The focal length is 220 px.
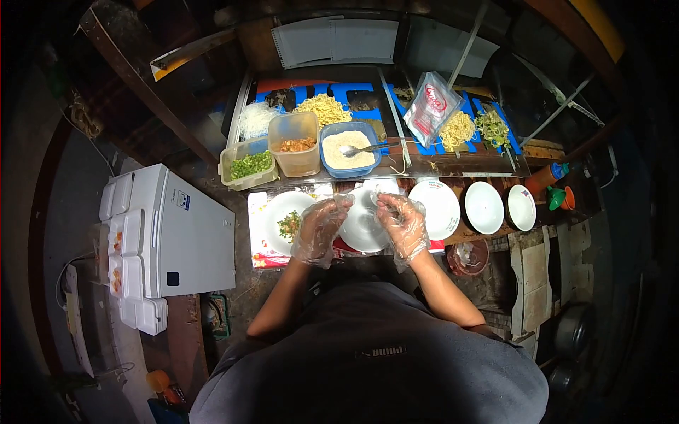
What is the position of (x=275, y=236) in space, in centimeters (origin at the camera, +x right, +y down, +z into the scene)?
(-15.2, 7.1, 55.0)

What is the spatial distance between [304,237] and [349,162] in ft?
0.60

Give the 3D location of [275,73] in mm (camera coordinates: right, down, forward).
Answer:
(-191, -447, 597)

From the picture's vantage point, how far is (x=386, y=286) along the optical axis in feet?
1.34

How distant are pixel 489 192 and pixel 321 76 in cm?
65.3

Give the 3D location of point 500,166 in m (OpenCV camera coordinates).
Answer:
(0.476, -0.121, 0.482)

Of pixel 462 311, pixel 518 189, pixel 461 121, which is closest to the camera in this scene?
pixel 462 311

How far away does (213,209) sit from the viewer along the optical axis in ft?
3.84

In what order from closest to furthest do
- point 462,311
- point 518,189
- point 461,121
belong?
point 462,311 → point 461,121 → point 518,189

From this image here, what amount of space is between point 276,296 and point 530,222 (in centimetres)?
81.3

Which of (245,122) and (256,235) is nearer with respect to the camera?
(245,122)

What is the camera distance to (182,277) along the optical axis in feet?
2.57

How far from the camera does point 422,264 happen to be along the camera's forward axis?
35.7 centimetres

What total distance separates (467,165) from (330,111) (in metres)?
0.37

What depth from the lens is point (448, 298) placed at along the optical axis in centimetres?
33.5

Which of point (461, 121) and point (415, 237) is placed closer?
point (415, 237)

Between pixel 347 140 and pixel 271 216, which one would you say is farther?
pixel 271 216

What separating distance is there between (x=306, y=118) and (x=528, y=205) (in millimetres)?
775

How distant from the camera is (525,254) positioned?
0.81m

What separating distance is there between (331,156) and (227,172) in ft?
0.78

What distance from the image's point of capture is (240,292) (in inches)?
53.15

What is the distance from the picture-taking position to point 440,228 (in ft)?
1.74

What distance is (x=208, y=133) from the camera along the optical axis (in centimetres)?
38.6
